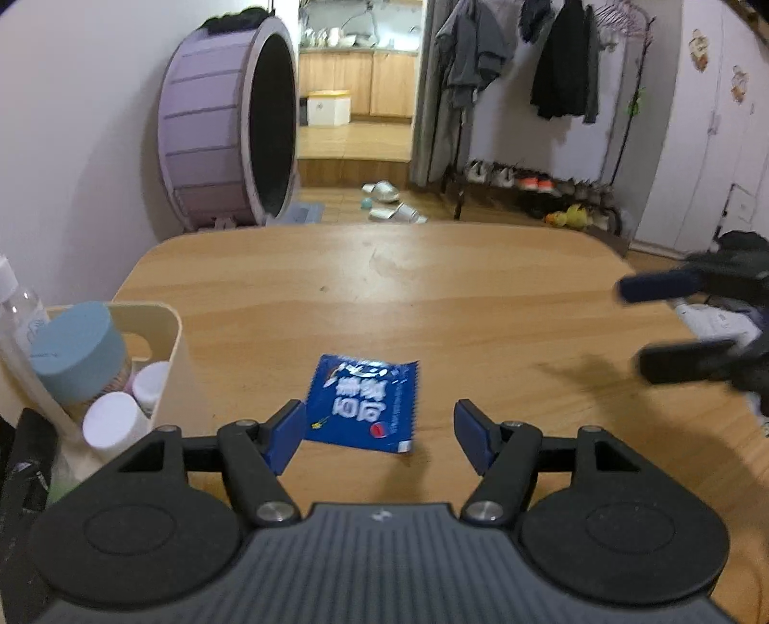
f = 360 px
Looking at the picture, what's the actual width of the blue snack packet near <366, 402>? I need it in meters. About 0.062 meters.
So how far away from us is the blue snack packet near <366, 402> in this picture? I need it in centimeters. I'd say 19.8 centimeters.
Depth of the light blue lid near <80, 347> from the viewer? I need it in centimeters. It's roughly 10.6 centimeters from the lens.
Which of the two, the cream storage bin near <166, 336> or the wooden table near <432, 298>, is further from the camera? It's the wooden table.
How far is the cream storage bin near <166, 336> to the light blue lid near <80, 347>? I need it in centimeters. Somewhere around 5.0 centimeters.
